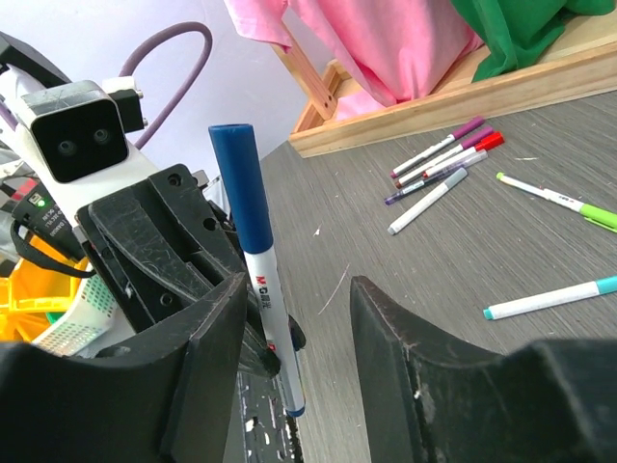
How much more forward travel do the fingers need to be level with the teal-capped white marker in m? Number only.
0.087
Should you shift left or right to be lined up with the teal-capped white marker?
right
